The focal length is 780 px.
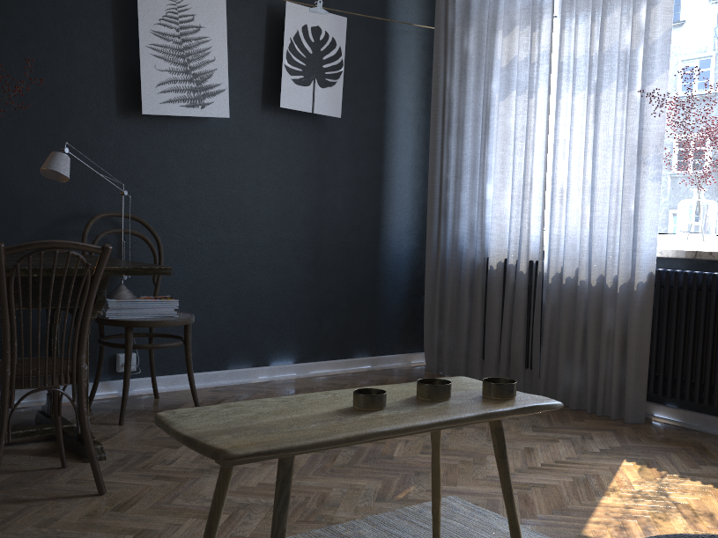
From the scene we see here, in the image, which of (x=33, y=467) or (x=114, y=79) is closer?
(x=33, y=467)

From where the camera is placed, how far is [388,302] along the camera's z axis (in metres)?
4.97

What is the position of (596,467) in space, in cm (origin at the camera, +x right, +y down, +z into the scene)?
(91, 76, 294)

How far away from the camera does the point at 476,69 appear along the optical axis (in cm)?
452

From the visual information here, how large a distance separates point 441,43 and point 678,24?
1.41 meters

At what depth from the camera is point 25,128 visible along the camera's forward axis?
144 inches

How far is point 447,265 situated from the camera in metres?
4.72

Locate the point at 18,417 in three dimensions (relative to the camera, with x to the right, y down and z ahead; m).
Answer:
(-1.49, 0.66, 3.48)

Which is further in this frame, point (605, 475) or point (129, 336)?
point (129, 336)

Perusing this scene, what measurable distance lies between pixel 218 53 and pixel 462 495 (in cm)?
263

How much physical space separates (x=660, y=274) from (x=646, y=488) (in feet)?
3.99

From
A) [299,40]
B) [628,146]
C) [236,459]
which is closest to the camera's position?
[236,459]

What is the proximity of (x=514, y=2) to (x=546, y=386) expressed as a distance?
211 centimetres

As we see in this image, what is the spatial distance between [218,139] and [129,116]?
49 cm

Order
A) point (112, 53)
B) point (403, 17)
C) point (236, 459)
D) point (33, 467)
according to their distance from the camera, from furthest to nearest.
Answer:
point (403, 17) → point (112, 53) → point (33, 467) → point (236, 459)

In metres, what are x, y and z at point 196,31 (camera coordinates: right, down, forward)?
(-0.81, -1.20, 4.02)

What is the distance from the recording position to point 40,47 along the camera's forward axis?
145 inches

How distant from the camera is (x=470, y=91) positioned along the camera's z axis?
4.61m

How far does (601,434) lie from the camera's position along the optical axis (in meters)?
3.44

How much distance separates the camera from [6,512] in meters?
2.36

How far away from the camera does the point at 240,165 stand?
431 cm

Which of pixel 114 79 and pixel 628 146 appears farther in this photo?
pixel 114 79

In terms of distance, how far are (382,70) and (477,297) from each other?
4.97 ft
